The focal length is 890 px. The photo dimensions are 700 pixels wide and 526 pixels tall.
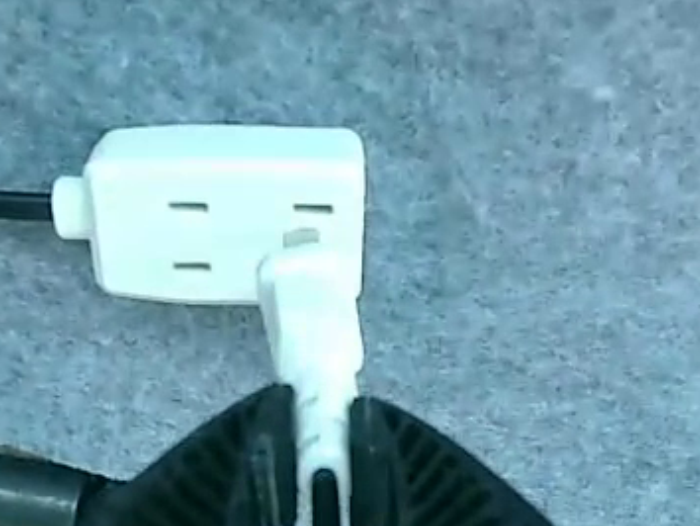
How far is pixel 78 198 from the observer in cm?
16.6

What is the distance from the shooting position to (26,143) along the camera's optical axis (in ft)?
0.57

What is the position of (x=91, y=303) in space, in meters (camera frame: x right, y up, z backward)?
(-0.055, -0.009, -0.192)

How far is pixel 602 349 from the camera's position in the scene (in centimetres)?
20.0

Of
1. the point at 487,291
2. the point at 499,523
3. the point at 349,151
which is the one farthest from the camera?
the point at 487,291

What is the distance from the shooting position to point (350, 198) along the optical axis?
0.16 metres

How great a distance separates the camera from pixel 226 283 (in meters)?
0.17

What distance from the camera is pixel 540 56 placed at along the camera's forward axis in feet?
0.55

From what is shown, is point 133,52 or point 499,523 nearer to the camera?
point 499,523

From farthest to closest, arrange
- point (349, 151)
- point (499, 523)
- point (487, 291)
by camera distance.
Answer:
point (487, 291) > point (349, 151) > point (499, 523)

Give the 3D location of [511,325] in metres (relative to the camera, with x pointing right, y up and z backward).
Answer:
(0.036, -0.014, -0.196)

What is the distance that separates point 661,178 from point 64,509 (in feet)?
0.49

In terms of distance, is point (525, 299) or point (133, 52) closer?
point (133, 52)

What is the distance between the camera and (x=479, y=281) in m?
0.19

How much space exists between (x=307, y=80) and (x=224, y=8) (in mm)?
20

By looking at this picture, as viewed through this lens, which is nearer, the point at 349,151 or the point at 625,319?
the point at 349,151

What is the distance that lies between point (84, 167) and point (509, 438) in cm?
11.5

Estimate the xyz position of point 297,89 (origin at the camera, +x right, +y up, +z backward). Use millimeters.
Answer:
(-10, 33, -170)

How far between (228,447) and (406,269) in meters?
0.08

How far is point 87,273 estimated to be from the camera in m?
0.19

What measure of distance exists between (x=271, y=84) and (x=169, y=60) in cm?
1.9

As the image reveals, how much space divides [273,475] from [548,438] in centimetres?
11.5

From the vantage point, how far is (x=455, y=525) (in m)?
0.10
